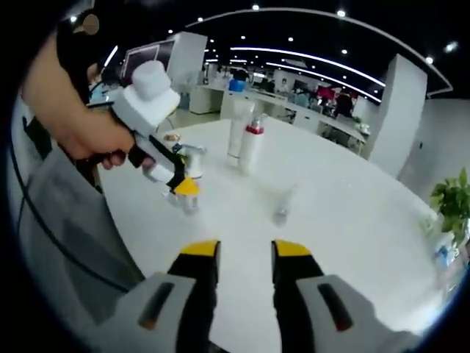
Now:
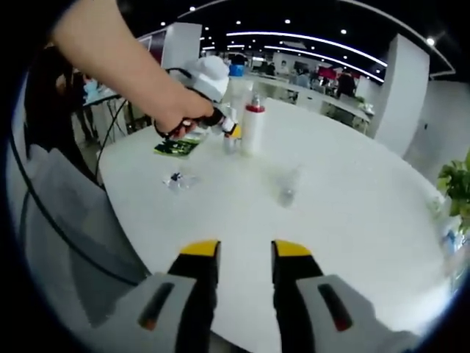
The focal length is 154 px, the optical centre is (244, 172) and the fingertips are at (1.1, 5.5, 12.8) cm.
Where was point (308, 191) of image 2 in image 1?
[302, 209]
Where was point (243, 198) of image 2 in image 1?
[239, 215]
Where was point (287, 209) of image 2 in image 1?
[281, 228]
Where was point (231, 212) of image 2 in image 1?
[228, 226]
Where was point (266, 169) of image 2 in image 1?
[263, 188]
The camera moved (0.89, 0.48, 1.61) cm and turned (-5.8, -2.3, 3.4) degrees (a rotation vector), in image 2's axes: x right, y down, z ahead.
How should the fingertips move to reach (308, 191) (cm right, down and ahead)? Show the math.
Same point in image 1: (302, 209)
Lens distortion: small
Corrected for the turn = (302, 209) rotated by (5.8, 2.3, -3.4) degrees = (310, 190)
Shift in x = 310 − 308 = 2 px, too small to triangulate
Depth ≈ 31.2 cm
Right of the camera ≈ 13.8 cm
Down from the camera ≈ 4.3 cm
From the fingertips = (right, down, depth) − fingertips = (13.8, 4.3, 31.2) − (1.1, 5.5, 12.8) = (12.7, -1.2, 18.4) cm
Would the fingertips close on that exact spot? no
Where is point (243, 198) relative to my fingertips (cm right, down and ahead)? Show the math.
Same point in image 1: (239, 215)
Lens distortion: small
Corrected for the turn = (239, 215) rotated by (5.8, 2.3, -3.4) degrees = (247, 199)
Shift in x = 247 − 243 = 4 px, too small to triangulate
Depth ≈ 28.1 cm
Right of the camera ≈ -0.2 cm
Down from the camera ≈ 4.9 cm
From the fingertips = (right, down, depth) − fingertips = (-0.2, 4.9, 28.1) − (1.1, 5.5, 12.8) = (-1.3, -0.6, 15.3) cm
Would the fingertips close on that exact spot? no
